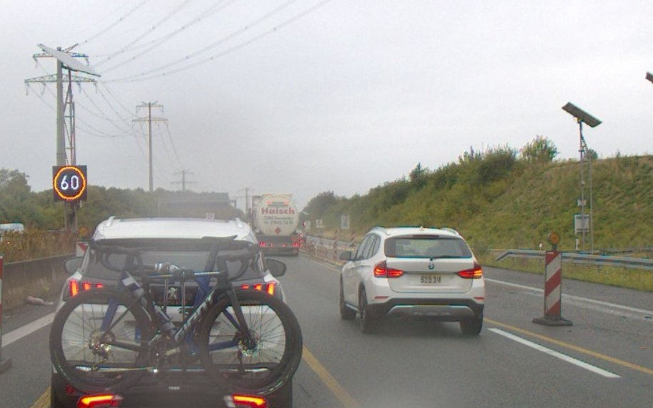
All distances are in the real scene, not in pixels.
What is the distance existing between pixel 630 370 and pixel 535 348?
8.10 feet

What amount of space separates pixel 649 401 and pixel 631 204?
6900 cm

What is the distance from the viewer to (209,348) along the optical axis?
24.2 feet

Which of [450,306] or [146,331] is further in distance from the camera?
[450,306]

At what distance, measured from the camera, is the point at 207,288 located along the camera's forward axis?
7.66 metres

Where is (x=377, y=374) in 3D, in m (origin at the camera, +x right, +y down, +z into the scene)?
(0.53, 1.72, 12.31)

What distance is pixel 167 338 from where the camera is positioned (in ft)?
24.3

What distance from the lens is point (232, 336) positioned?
26.1ft

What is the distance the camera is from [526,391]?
11.3m

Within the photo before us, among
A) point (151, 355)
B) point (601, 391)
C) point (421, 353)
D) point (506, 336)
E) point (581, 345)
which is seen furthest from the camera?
point (506, 336)

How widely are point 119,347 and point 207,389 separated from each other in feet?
2.10

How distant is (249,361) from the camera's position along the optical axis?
7.95 m

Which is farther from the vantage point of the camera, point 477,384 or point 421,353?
point 421,353

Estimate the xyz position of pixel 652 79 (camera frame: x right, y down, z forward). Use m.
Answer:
(11.09, -4.04, 41.02)

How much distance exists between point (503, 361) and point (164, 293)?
267 inches

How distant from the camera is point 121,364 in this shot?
301 inches

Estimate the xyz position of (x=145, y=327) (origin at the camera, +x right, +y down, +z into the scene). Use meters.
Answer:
(-1.25, 0.81, 7.90)

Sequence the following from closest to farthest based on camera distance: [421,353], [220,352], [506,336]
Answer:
1. [220,352]
2. [421,353]
3. [506,336]

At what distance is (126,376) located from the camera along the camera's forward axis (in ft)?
24.2

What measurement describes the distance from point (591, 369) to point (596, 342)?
3676 millimetres

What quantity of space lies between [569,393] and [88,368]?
513 cm

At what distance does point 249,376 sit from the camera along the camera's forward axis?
7652 mm

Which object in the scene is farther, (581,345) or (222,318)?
(581,345)
